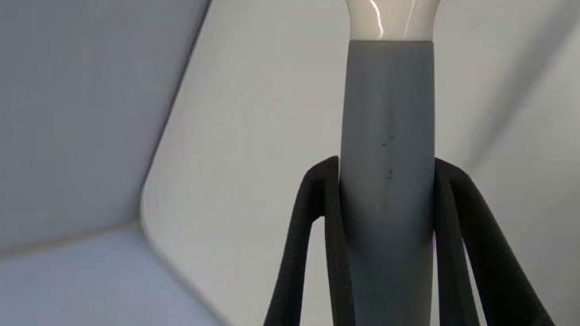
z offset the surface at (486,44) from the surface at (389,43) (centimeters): 9.1
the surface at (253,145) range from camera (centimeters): 27.8
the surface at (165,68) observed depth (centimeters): 29.3
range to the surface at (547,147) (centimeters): 18.6
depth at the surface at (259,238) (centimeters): 28.4
